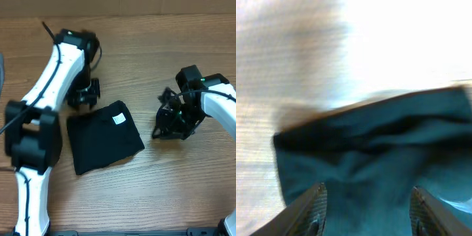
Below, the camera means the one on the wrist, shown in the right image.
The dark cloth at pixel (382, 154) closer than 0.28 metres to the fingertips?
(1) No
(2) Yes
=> 2
